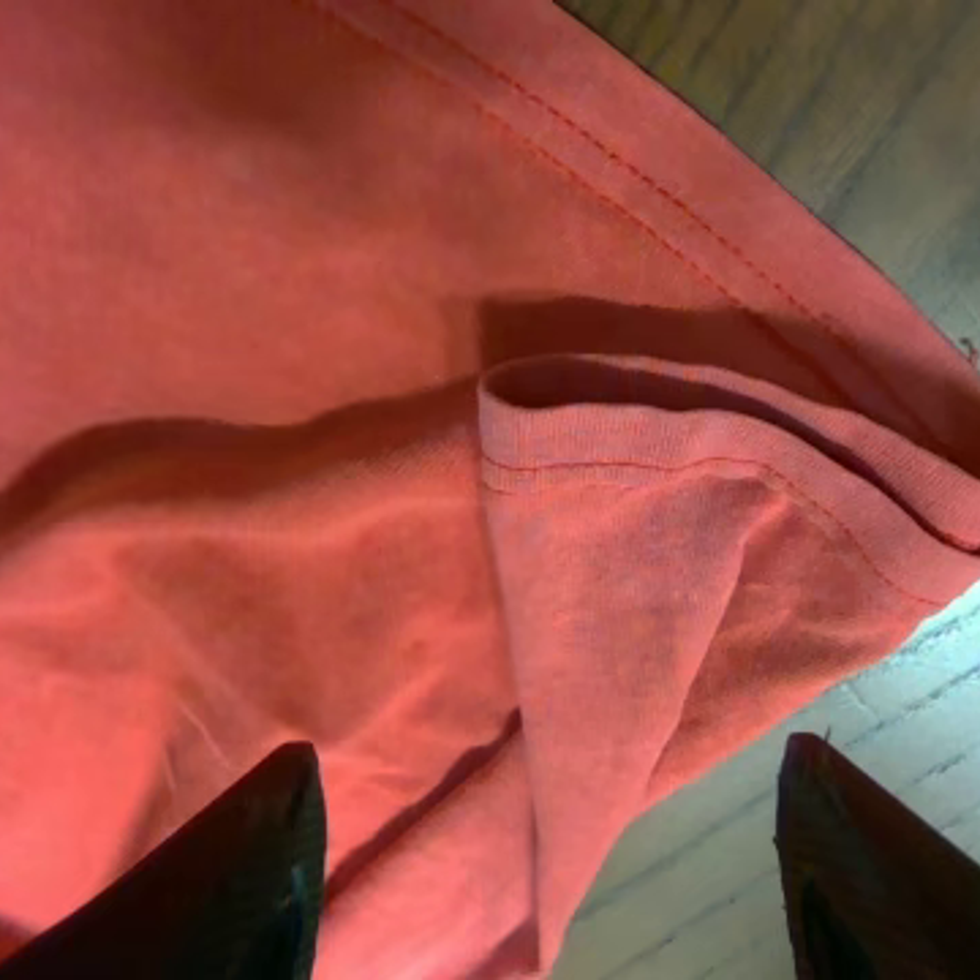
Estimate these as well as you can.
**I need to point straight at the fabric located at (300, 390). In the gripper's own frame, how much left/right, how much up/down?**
You'd move 0.044 meters to the left and 0.021 meters up.

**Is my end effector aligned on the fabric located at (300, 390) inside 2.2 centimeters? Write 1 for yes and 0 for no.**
0

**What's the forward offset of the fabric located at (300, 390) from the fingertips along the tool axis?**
Estimated 0.079 meters.

